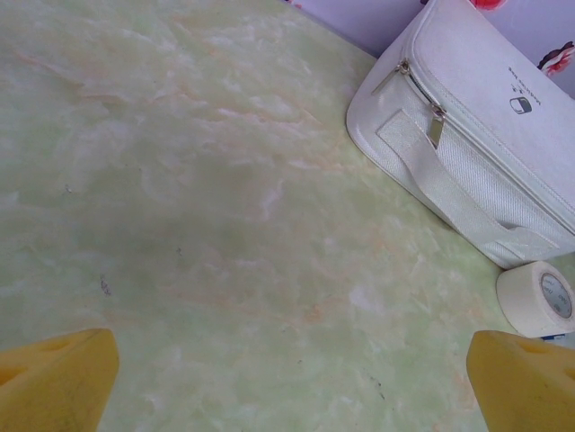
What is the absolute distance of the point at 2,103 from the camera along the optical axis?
0.21 metres

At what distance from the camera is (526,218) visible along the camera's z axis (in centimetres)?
29.9

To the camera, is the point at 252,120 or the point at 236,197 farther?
the point at 252,120

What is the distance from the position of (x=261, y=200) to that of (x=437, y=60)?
178 mm

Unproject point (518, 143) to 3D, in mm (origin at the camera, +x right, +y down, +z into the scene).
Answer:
(193, -60, 292)

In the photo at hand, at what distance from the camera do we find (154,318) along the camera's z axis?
0.641ft

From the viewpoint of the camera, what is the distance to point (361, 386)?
23.6 centimetres

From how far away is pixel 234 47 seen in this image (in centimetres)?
32.0

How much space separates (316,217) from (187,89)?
142mm

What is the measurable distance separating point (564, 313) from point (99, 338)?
0.39m

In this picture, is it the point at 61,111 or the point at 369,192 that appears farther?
the point at 369,192

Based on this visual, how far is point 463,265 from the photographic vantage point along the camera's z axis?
1.110 feet

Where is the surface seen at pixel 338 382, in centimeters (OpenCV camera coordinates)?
(3.3, 10.9, 23.0)

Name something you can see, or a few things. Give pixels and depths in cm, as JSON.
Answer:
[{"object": "tape roll", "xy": [539, 298], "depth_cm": 31.2}, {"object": "pale green marbled counter", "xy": [225, 226], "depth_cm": 24.0}, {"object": "white box", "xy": [476, 153], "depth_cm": 28.1}]

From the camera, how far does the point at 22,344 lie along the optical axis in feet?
0.54

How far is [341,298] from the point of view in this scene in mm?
259

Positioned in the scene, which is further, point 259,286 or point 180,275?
point 259,286

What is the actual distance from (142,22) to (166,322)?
0.774ft
